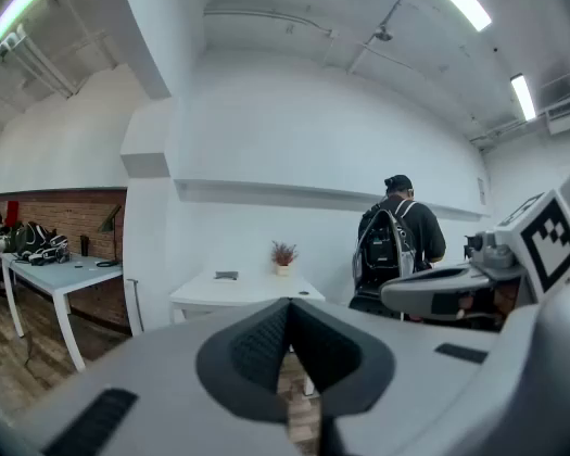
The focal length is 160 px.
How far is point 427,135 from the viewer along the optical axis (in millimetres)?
1643

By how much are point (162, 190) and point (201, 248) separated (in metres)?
0.552

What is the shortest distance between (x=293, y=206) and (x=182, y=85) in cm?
150.9

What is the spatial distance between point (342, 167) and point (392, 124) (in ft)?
3.431

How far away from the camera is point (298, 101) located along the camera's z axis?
1.308 m

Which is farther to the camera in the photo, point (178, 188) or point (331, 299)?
point (331, 299)

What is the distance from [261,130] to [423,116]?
248.1 cm

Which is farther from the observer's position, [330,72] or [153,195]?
[330,72]

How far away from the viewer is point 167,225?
3.578 feet

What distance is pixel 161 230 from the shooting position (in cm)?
106.7

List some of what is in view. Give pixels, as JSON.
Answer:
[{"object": "backpack", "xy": [396, 239]}]

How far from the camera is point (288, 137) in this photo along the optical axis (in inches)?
50.27

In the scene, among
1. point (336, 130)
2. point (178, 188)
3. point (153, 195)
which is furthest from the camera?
point (336, 130)

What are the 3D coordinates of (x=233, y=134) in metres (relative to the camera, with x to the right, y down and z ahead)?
(-0.427, -0.767, 1.199)

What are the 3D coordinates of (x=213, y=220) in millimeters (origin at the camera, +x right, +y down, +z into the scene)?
(-599, -55, 1314)

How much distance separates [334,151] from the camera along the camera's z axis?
134.9 centimetres

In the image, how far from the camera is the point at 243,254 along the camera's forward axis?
4.422 ft

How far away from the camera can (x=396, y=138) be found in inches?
59.49
